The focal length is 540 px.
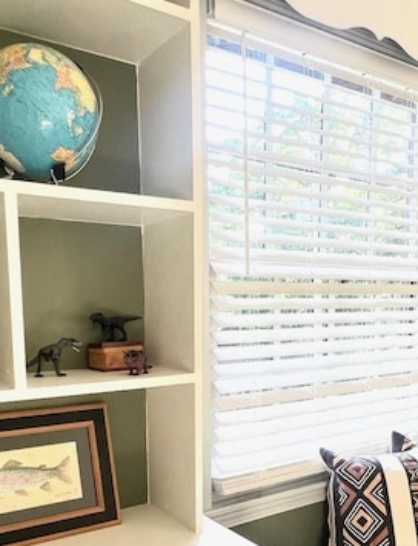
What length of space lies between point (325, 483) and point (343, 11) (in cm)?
143

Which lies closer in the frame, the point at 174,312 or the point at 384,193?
the point at 174,312

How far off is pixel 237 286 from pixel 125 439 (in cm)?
55

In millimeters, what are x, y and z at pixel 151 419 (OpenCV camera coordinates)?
(-152, 390, 1360)

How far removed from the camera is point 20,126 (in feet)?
3.46

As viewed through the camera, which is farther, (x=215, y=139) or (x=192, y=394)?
(x=215, y=139)

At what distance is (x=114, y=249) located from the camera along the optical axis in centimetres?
137

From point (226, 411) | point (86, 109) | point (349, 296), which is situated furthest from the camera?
point (349, 296)

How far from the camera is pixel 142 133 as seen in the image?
1.42 meters

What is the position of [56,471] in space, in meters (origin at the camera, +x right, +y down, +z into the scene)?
(-0.36, 0.47, 1.18)

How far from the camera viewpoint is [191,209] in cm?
119

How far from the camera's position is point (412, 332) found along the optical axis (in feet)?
6.85

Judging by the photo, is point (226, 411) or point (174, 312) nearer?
point (174, 312)

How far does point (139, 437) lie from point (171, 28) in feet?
3.15

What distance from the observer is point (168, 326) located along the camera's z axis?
1296 millimetres

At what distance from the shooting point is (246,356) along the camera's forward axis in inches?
63.5

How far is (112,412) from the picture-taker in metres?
1.34

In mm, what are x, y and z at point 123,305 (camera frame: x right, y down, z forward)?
(-218, 93, 1369)

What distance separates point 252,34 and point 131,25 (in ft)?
1.73

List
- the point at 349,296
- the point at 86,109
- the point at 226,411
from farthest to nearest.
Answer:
the point at 349,296 → the point at 226,411 → the point at 86,109

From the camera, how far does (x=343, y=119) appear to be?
6.14ft

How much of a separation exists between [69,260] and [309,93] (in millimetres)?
960

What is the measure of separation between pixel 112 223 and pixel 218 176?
386mm
